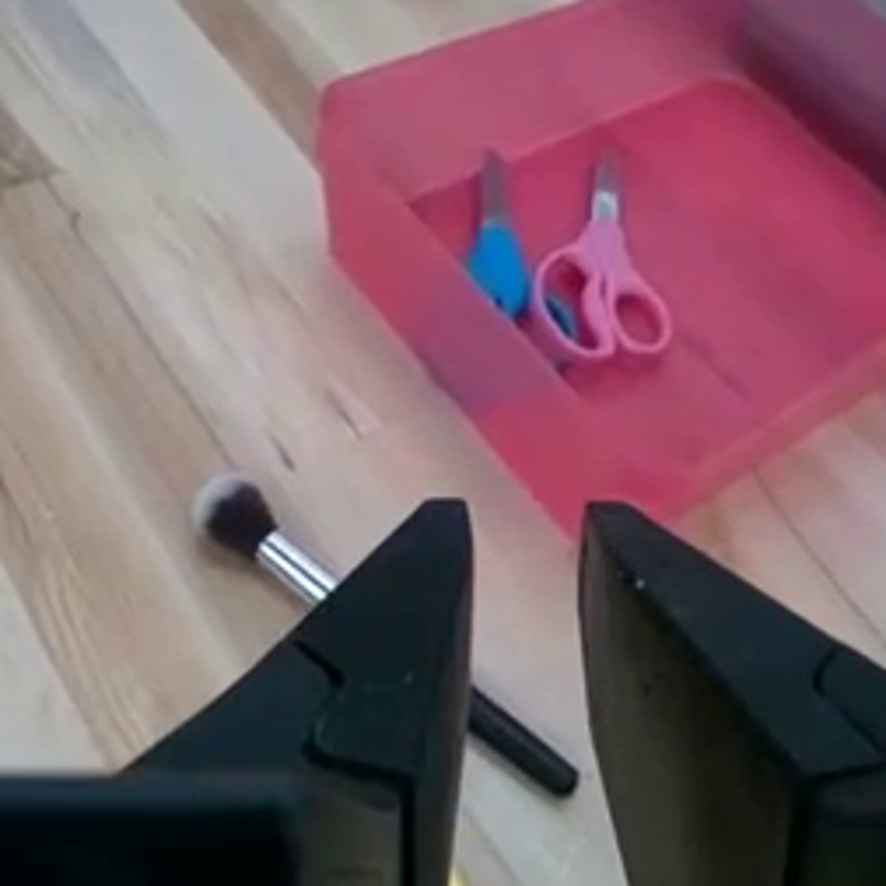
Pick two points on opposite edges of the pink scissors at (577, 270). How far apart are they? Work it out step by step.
True size: about 4.1 cm
Opposite edges: (533, 287), (628, 253)
Size in pixels = sqrt((628 - 533)^2 + (287 - 253)^2) = 101 px
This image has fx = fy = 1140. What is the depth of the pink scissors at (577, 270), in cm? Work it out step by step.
Distance = focal length * true size / size in pixels = 1140 * 4.1 / 101 = 46.3 cm
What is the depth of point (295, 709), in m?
0.066
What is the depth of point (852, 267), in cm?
48.2
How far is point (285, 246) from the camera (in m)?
0.445
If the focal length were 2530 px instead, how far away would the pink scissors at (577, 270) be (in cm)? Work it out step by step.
Distance = focal length * true size / size in pixels = 2530 * 4.1 / 101 = 102.7 cm
